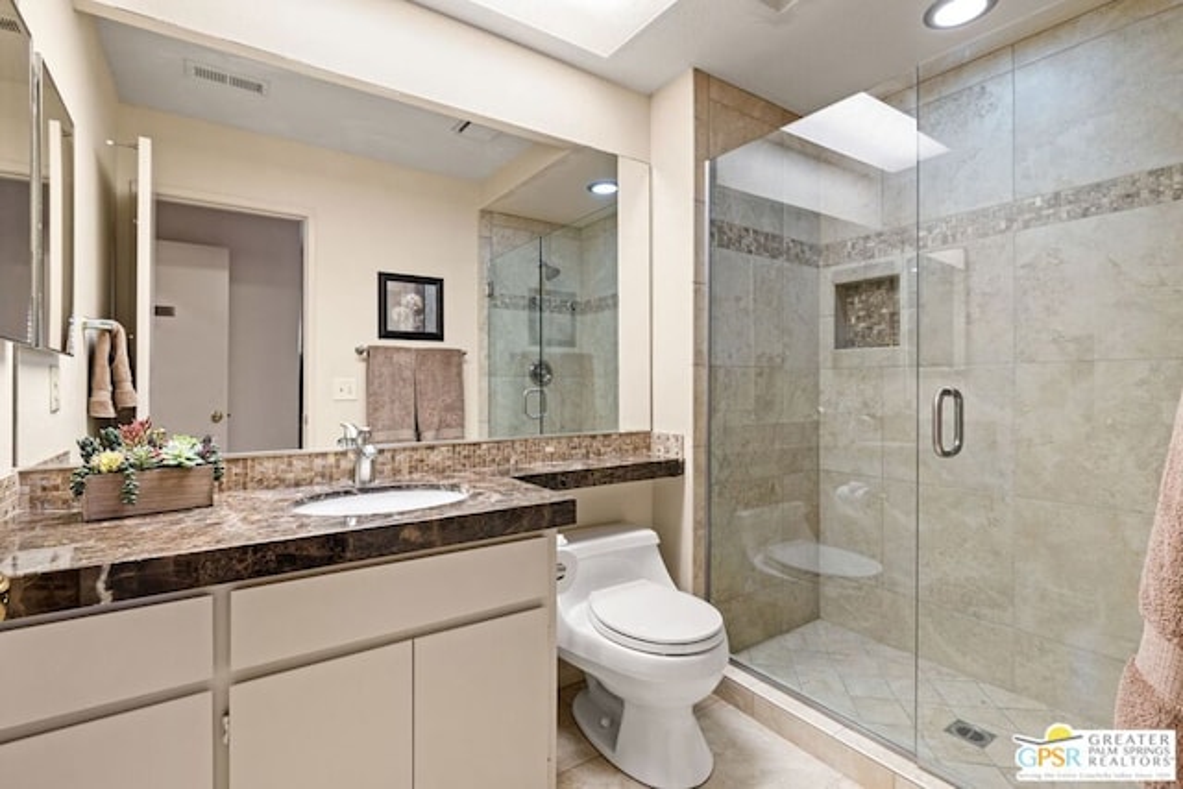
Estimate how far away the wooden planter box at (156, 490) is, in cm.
118.8
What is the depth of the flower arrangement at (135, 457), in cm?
123.2
